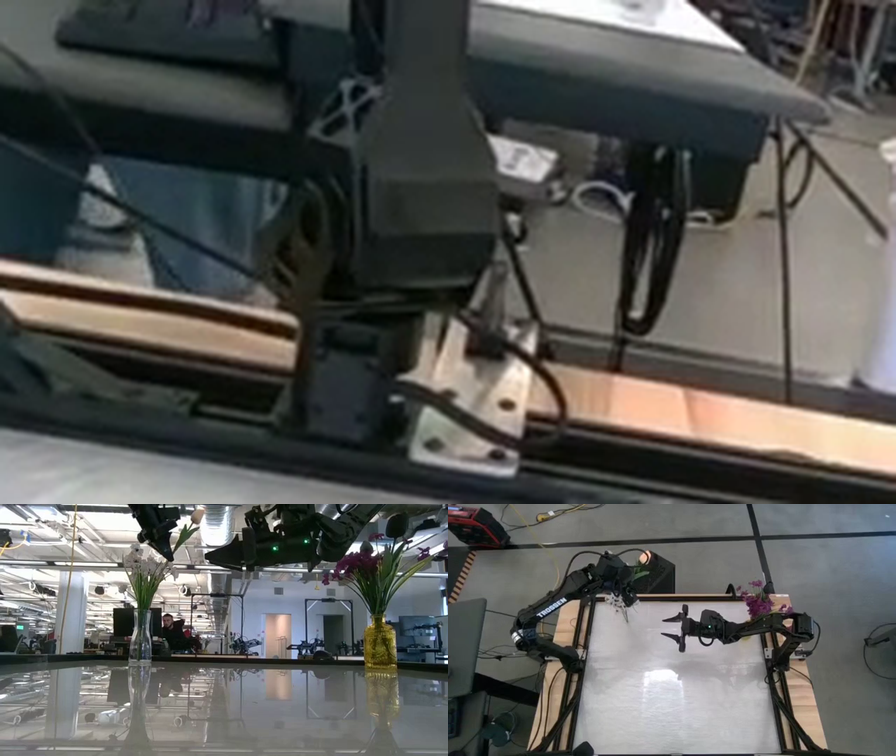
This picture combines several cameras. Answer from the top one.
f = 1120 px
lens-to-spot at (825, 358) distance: 278.2 cm
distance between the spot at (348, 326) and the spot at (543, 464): 11.5 cm
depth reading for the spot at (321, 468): 51.8 cm
